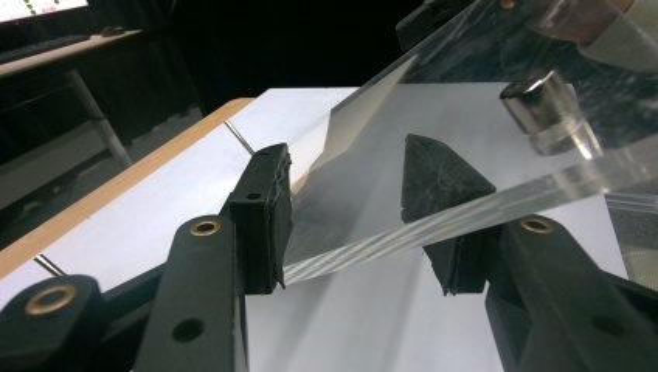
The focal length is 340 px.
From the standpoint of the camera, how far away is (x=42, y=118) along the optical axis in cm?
164.4

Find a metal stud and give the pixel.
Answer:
(543, 99)

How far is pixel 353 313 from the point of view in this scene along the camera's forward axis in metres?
0.23

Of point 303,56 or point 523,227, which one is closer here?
point 523,227

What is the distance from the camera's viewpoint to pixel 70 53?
1071 mm

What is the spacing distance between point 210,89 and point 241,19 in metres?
0.38

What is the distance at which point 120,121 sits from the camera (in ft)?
6.88

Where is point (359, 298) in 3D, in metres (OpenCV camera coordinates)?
(0.021, 0.080, 0.240)

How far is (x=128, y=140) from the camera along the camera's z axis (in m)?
2.17

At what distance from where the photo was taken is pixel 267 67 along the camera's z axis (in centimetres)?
124.6

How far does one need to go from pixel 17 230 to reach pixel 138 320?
2.16 m

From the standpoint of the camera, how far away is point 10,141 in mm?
1561

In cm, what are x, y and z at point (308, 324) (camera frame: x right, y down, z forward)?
(-1.4, 9.5, 23.0)

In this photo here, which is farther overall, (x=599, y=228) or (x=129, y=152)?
(x=129, y=152)

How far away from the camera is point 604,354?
0.151 ft

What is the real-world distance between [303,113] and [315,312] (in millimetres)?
374

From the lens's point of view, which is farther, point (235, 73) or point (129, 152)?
point (129, 152)

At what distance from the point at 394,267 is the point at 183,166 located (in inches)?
13.03
